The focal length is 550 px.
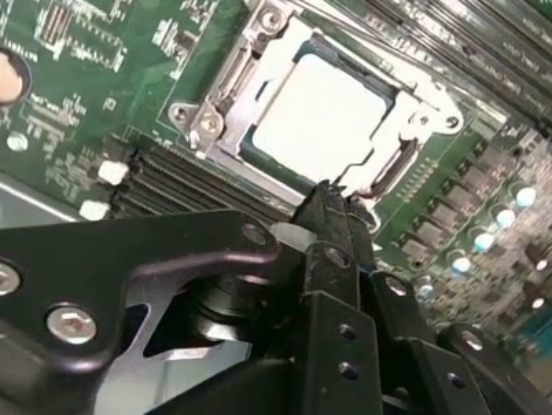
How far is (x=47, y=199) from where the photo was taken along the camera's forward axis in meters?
0.239

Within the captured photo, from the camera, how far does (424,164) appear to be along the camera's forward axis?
0.749 feet

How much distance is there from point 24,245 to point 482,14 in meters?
0.181

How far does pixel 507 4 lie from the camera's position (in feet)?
0.646

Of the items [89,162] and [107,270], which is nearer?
[107,270]

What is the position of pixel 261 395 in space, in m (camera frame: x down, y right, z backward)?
(0.027, -0.002, -0.077)

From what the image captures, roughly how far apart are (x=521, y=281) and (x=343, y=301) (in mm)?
184

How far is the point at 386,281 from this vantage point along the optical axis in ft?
0.400

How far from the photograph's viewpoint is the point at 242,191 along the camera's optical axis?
0.236 meters

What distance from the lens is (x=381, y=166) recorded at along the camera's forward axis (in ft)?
0.731

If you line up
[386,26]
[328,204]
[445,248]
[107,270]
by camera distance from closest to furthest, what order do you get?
[107,270]
[328,204]
[386,26]
[445,248]

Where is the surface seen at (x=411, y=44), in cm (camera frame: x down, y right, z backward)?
(-6.0, 5.1, -20.6)

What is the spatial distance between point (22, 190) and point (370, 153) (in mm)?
147

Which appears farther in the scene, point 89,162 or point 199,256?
point 89,162

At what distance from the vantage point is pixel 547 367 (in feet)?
0.840

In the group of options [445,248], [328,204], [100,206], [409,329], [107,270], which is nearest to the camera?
[107,270]

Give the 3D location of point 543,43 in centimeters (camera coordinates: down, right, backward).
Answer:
(-6.1, 9.9, -20.3)

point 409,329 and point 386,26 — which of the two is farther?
point 386,26

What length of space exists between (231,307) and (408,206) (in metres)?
0.148

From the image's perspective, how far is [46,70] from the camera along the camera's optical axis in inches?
8.51

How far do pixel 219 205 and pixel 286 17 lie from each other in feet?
0.271

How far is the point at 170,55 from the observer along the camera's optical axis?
21.2 centimetres

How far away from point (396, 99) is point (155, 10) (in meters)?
0.095
